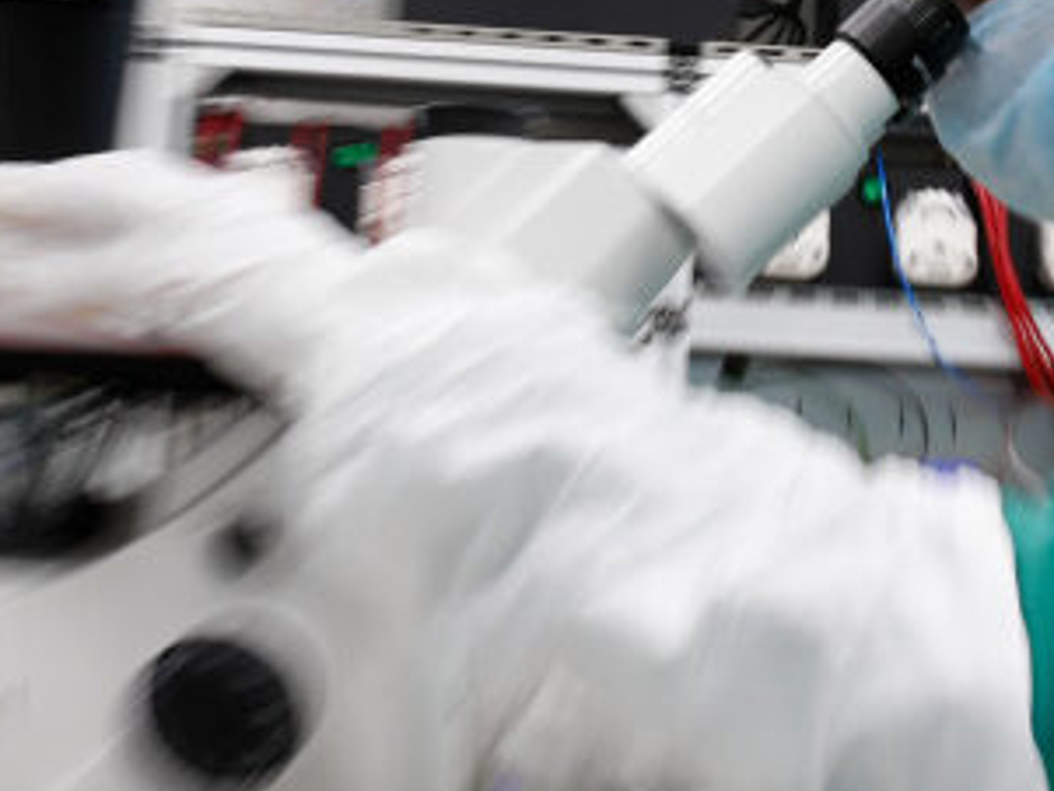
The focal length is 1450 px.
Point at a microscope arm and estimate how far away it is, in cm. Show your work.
Position in the image: (698, 162)
Opposite edges: (418, 218), (964, 43)
Span in pixels = √((964 - 418)² + (218 - 43)²) = 573 px
Real span ≈ 23.7 cm
Distance = focal length · real span / span in pixels = 1450 · 23.7 / 573 = 60.0 cm
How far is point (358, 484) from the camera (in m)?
0.493
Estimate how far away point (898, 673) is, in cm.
46.8
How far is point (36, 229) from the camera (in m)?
0.618
